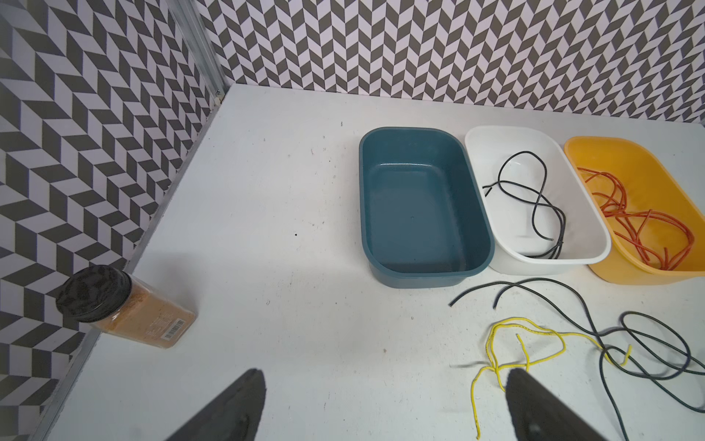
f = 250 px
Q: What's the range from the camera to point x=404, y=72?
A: about 0.537 m
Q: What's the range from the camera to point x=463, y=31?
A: about 0.479 m
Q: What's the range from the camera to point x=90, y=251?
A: about 0.327 m
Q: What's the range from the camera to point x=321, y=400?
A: about 0.267 m
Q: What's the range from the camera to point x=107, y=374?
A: about 0.262 m
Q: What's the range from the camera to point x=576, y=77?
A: about 0.546 m
